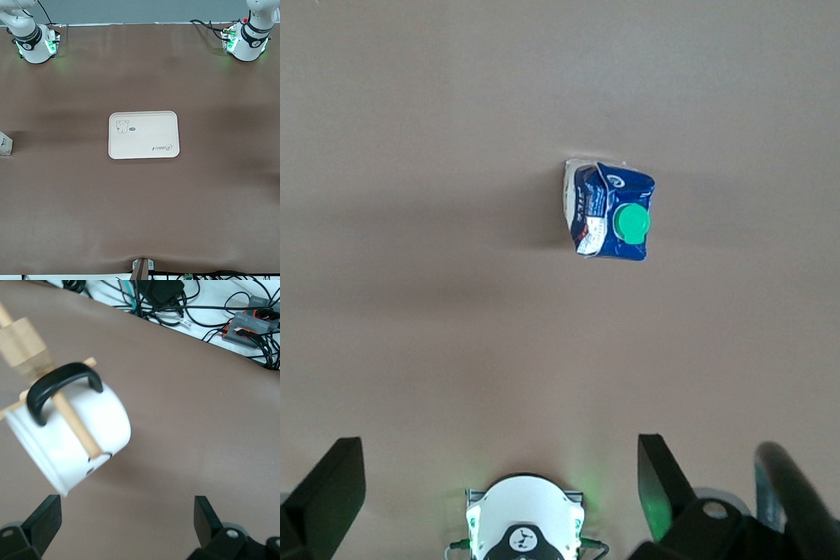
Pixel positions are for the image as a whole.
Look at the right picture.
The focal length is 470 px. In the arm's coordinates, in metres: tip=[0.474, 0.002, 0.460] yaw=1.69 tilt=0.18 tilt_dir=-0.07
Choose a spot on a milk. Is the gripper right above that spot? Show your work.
Milk: at (610, 213)
Where the gripper would land: (531, 217)
Offset right in the image ≈ 0.074 m
Offset up in the image ≈ 0.037 m
Image right, in the arm's axes = (cos(yaw), sin(yaw)) = (cos(1.69), sin(1.69)) = (-0.119, 0.993)
Image up, in the arm's axes = (-sin(yaw), cos(yaw)) = (-0.993, -0.119)
Move = offset right * image right + offset up * image up = 0.074 * (-0.119, 0.993) + 0.037 * (-0.993, -0.119) = (-0.046, 0.069) m
New position = tip + move = (0.474, 0.002) + (-0.046, 0.069) = (0.428, 0.071) m
Length of the move = sqrt((-0.046)^2 + 0.069^2) = 0.083 m
Lined up (within 0.02 m)? 0.083 >= 0.02, so no
